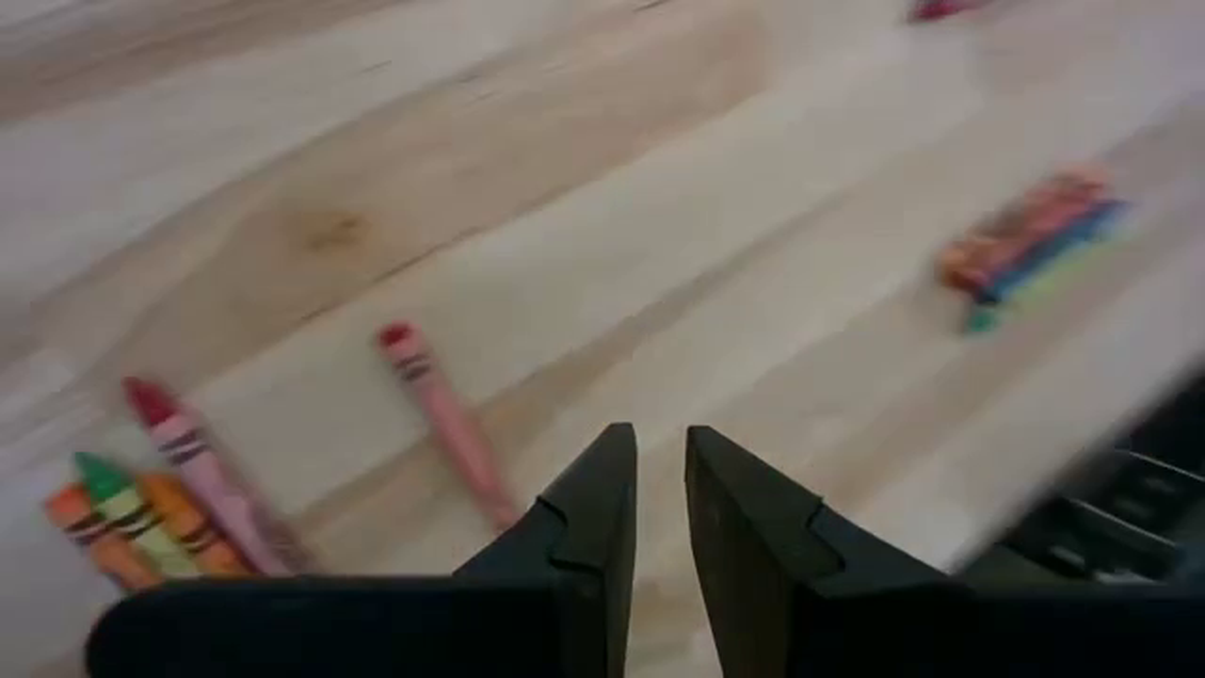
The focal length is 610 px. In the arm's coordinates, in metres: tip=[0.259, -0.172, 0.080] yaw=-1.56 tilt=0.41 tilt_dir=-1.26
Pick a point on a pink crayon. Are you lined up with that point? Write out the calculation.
Pink crayon: at (447, 419)
Spot straight below the gripper: (532, 347)
Error right in the picture ≈ -0.027 m
Error up in the picture ≈ -0.019 m
Picture right, in the arm's axes = (cos(yaw), sin(yaw)) = (cos(-1.56), sin(-1.56)) = (0.011, -1.000)
Picture up, in the arm's axes = (-sin(yaw), cos(yaw)) = (1.000, 0.011)
Move = error right × picture right + error up × picture up = -0.027 × (0.011, -1.000) + (-0.019) × (1.000, 0.011) = (-0.019, 0.027) m
New position = tip + move = (0.259, -0.172) + (-0.019, 0.027) = (0.240, -0.145) m
Distance to move = √((-0.019)² + 0.027²) = 0.033 m
Lined up (within 0.02 m)? 0.033 ≥ 0.02, so no
